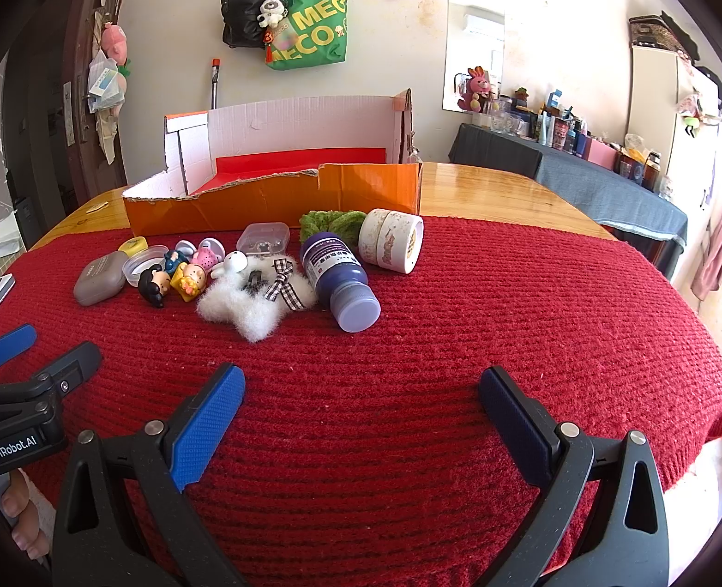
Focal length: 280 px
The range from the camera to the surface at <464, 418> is 9.8 centimeters.
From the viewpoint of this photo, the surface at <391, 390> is 10.9 centimeters away.
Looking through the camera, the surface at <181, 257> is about 16.2 centimeters away.
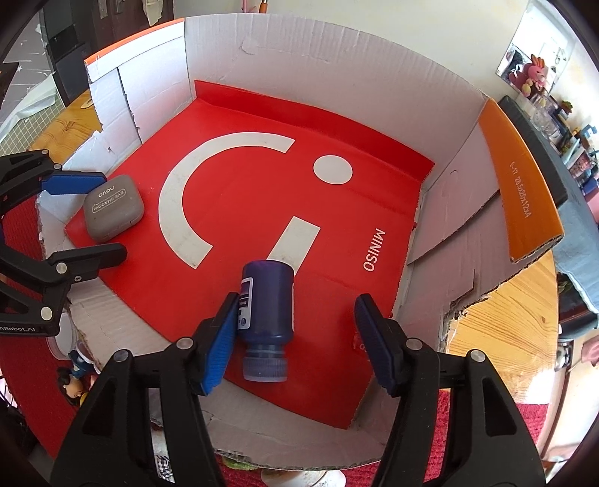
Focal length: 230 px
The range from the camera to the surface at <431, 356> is 6.4 centimeters.
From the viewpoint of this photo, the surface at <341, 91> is 15.6 centimeters away.
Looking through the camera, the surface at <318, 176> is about 17.7 centimeters away.
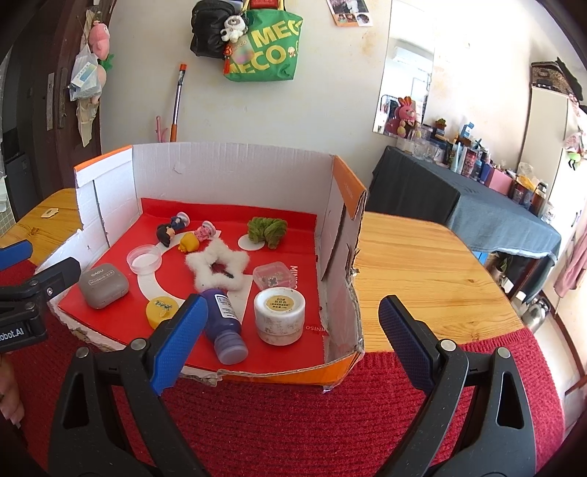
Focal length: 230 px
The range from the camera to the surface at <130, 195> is 25.6 centimeters.
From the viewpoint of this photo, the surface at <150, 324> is 14.3 centimeters away.
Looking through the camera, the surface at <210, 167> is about 26.0 centimeters away.
